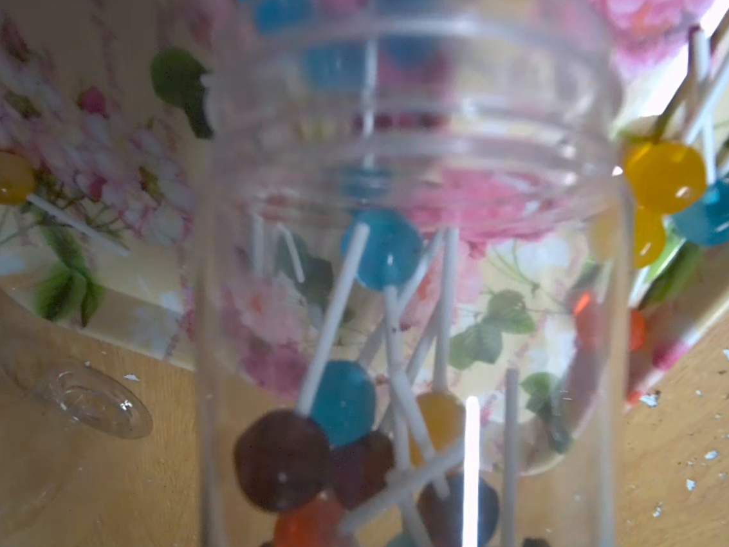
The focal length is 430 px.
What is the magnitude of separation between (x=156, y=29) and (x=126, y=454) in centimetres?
20.8

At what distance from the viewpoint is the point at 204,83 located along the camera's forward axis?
0.359 feet

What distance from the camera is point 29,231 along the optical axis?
0.488ft

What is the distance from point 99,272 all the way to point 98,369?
0.065 m

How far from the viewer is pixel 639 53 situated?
0.284 ft

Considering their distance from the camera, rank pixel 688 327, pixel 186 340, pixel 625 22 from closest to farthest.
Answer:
pixel 625 22 → pixel 688 327 → pixel 186 340

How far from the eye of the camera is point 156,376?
0.189 metres

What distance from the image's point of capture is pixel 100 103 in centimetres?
11.9

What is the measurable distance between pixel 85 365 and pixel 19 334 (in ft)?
0.089

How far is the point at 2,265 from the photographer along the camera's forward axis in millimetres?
153

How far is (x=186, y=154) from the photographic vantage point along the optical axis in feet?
0.396

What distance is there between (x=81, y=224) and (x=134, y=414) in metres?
0.103

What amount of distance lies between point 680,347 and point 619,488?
8.8 centimetres

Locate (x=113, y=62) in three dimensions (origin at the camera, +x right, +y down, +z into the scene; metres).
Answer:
(-0.058, -0.046, 0.112)

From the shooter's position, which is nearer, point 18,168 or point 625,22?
point 625,22

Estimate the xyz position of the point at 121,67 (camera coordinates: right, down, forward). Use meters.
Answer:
(-0.057, -0.045, 0.112)

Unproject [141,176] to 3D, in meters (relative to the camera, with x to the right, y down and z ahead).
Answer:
(-0.061, -0.024, 0.128)

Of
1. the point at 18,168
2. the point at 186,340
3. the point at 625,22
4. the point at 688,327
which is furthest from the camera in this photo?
the point at 186,340

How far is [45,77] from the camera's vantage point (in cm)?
11.8

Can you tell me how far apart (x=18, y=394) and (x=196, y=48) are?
0.671 ft

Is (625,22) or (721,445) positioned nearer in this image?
(625,22)

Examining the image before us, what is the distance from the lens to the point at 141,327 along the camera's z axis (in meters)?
0.162
